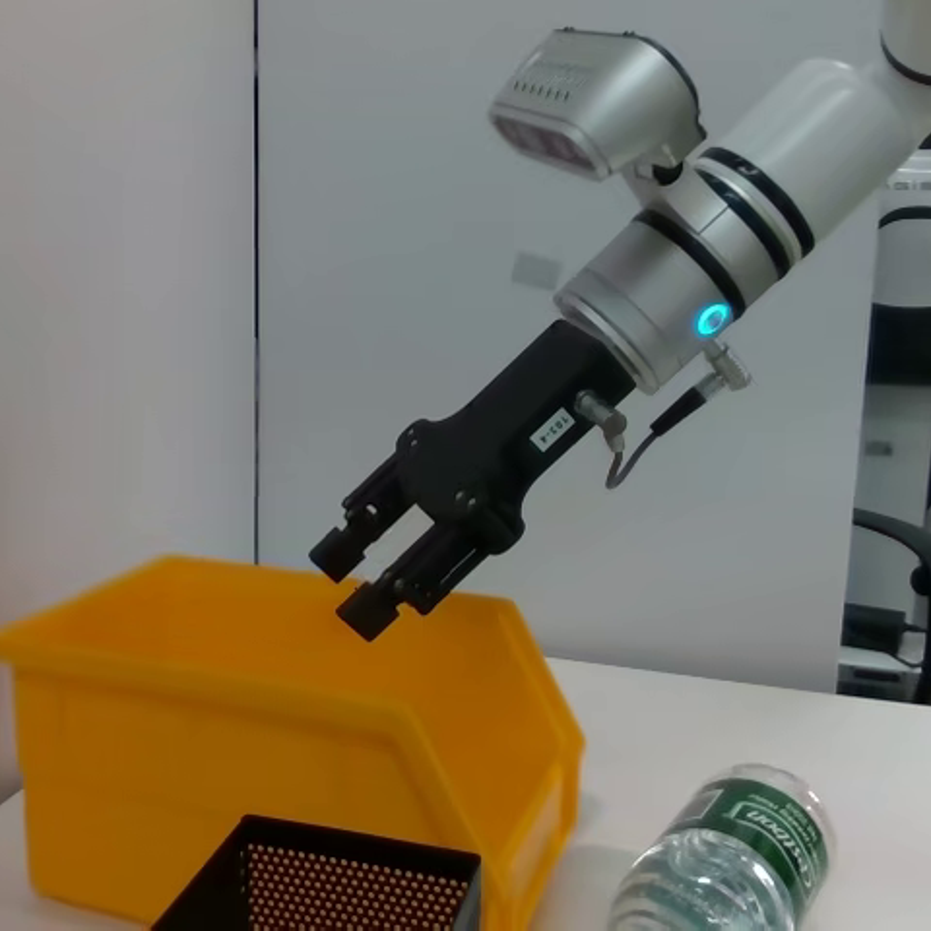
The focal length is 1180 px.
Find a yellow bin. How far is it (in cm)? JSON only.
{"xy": [194, 697], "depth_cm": 44.1}
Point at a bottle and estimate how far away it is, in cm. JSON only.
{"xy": [741, 862], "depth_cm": 43.9}
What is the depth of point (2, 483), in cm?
59.6
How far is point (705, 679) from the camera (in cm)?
76.7
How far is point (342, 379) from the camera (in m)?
0.836
